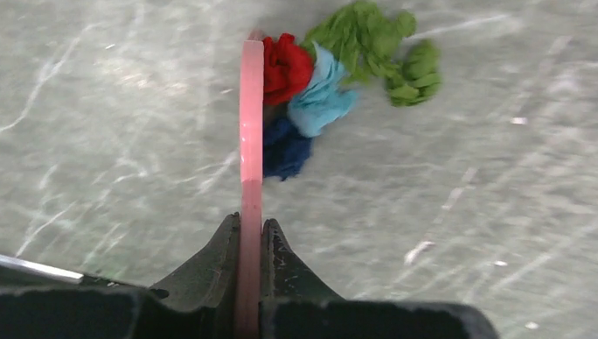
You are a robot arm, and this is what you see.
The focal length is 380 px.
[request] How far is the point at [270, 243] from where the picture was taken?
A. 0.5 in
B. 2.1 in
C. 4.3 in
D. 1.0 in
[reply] C.
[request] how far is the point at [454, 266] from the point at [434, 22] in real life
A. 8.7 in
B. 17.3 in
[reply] A.
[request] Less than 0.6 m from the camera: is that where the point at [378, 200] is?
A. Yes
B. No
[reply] A.
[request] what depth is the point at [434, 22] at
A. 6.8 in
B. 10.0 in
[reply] B.
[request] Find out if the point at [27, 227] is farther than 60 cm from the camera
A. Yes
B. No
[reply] B.
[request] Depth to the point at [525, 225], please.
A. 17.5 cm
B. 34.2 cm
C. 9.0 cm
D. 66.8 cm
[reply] B.
